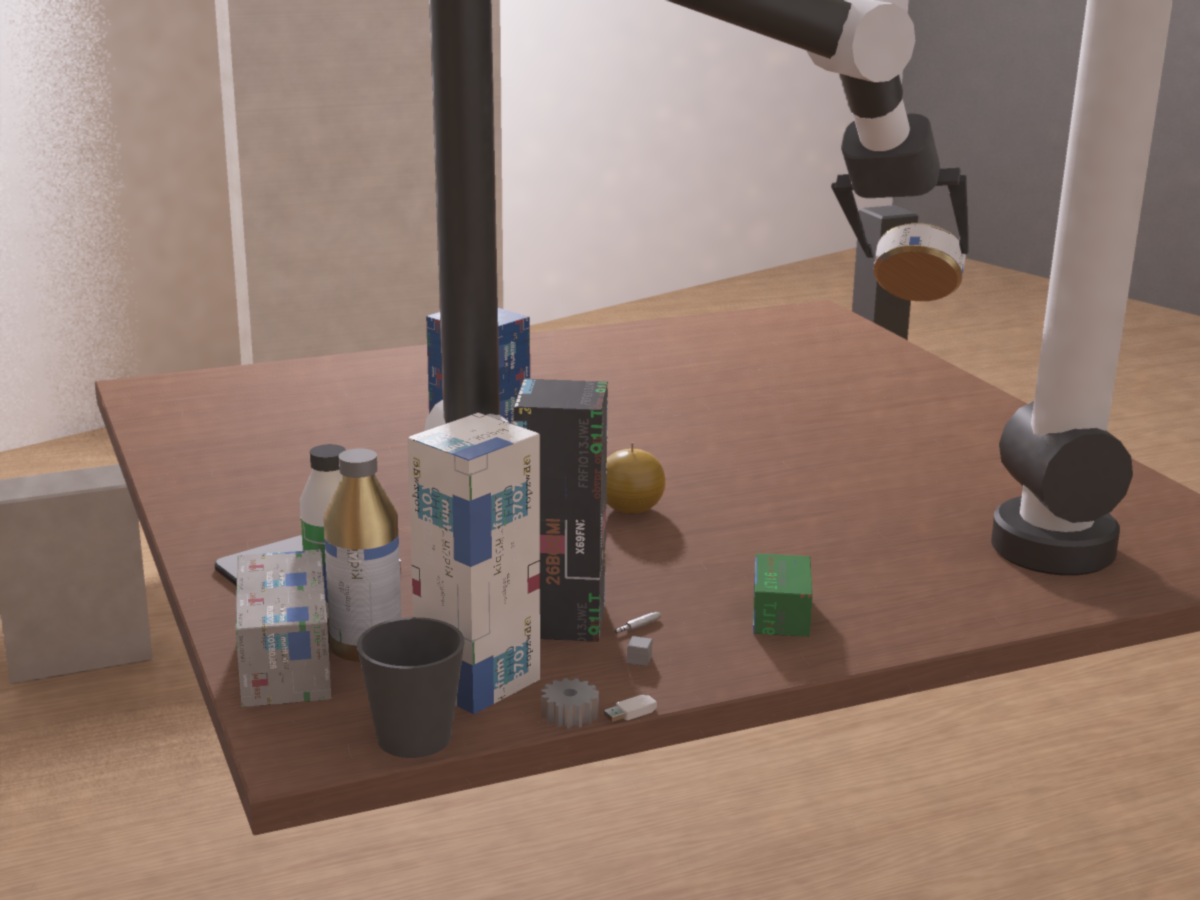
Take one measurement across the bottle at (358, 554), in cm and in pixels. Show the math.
Real span ≈ 5.8 cm
Edge pixels: (325, 556), (398, 553)
Span in the image = √((398 − 325)² + (556 − 553)²) = 73 px
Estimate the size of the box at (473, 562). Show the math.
Real span ≈ 22.9 cm
Edge pixels: (473, 415), (473, 714)
Span in the image = 714 − 415 = 299 px
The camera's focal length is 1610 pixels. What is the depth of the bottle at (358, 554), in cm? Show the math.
Depth = focal length × real span / span in the image = 1610 × 5.8 / 73 = 127.9 cm
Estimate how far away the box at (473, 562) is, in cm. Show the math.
Depth = focal length × real span / span in the image = 1610 × 22.9 / 299 = 123.3 cm
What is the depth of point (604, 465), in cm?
133.1
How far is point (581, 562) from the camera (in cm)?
132.2
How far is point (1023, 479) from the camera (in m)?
1.488
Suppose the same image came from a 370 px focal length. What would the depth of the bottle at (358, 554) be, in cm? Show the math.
Depth = focal length × real span / span in the image = 370 × 5.8 / 73 = 29.4 cm
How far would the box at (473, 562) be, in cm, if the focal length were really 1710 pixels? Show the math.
Depth = focal length × real span / span in the image = 1710 × 22.9 / 299 = 131.0 cm
